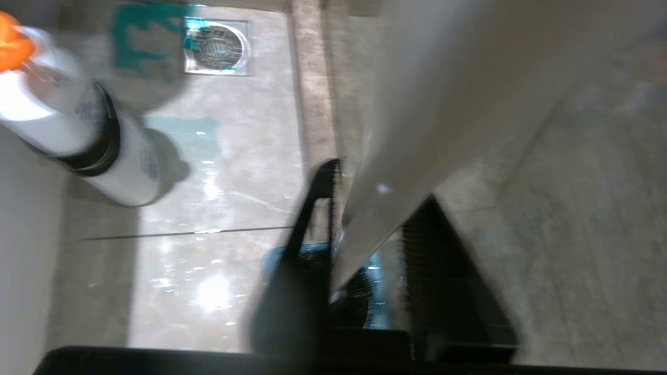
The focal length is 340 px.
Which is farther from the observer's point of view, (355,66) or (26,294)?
(355,66)

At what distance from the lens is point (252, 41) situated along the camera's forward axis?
0.538m

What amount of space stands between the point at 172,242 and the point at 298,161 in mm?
203

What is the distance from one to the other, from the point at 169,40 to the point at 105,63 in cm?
9.5

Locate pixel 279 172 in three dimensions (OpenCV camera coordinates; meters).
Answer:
(-0.079, -0.025, 0.488)

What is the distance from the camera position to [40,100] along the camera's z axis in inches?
8.64

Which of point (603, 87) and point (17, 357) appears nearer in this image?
point (17, 357)

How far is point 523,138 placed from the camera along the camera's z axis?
1.901ft

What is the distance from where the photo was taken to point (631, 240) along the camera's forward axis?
1.872 feet

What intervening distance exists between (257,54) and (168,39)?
5.24 inches

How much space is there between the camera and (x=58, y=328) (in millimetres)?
375

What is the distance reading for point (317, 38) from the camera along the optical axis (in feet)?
1.666

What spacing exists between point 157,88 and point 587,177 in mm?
725

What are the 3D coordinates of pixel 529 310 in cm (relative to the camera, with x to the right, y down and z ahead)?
(28.4, 17.6, 48.1)

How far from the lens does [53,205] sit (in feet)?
1.295

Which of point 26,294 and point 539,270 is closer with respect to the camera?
point 26,294

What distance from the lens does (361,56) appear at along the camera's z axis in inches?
20.40

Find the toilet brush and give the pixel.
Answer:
[417,130]
